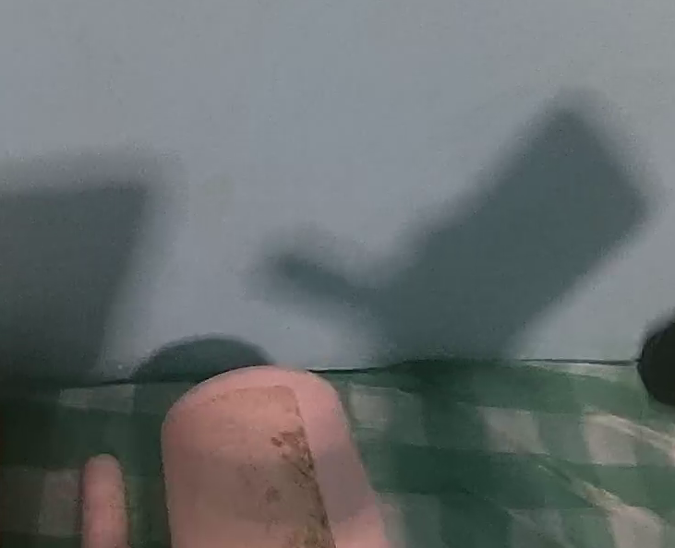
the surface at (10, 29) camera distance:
0.13 m
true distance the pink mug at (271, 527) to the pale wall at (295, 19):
0.14 m
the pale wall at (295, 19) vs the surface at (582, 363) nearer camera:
The pale wall at (295, 19)
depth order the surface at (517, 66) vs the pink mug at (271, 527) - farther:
The surface at (517, 66)
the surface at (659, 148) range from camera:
0.21 m
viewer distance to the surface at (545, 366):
0.31 m
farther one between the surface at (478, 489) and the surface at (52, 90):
The surface at (478, 489)
